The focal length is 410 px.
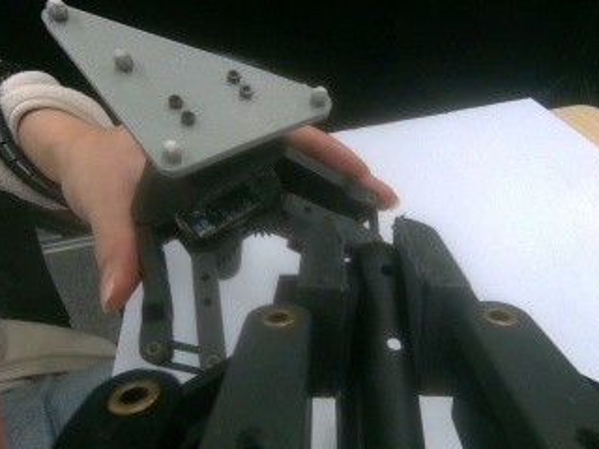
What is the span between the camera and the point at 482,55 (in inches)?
47.95

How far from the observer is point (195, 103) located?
137 millimetres

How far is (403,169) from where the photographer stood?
0.431m

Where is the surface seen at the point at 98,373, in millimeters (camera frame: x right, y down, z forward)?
(-180, 134, 378)

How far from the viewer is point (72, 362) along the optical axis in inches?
16.39

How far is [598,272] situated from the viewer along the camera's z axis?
30.3 centimetres

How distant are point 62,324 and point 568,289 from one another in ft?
1.830

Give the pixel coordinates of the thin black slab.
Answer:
[382, 317]

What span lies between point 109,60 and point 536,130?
47.5 cm

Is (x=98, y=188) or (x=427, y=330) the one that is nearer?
(x=427, y=330)

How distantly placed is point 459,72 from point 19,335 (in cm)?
125.3

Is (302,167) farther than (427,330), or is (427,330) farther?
(302,167)

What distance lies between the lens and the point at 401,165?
0.437 metres

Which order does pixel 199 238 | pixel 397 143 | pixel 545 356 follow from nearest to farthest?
1. pixel 545 356
2. pixel 199 238
3. pixel 397 143

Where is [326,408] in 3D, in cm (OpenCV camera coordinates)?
(1.8, 11.7, 25.5)

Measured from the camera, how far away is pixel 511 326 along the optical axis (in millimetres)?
65

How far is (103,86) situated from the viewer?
13.1 cm

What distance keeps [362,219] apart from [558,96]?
1513mm
